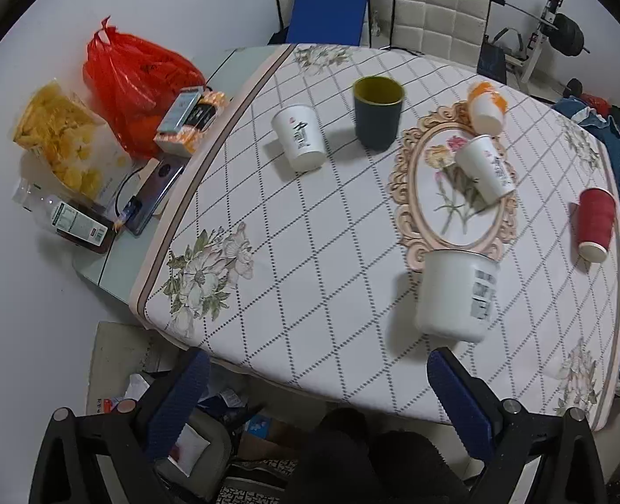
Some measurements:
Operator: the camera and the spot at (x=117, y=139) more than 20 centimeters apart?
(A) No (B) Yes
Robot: (B)
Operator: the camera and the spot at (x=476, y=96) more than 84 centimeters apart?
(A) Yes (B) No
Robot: (B)
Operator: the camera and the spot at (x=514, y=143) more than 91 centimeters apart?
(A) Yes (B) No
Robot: (B)
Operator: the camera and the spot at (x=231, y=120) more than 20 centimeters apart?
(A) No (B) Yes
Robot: (B)
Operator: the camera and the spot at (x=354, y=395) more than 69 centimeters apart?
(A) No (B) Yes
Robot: (A)
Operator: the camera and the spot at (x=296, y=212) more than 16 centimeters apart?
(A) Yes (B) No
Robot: (A)
